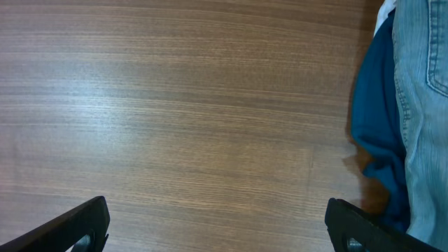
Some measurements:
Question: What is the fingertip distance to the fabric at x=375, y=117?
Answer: The gap is 28 centimeters.

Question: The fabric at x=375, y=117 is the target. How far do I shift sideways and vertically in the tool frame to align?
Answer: It's 20 centimeters right and 4 centimeters down in the gripper's frame.

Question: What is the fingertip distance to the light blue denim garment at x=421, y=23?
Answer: The gap is 32 centimeters.

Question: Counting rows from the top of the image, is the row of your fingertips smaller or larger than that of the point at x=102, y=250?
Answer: The row number is smaller for the fingertips.

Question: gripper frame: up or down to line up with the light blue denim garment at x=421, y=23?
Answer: It's up in the gripper's frame.

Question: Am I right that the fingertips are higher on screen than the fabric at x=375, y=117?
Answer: No.

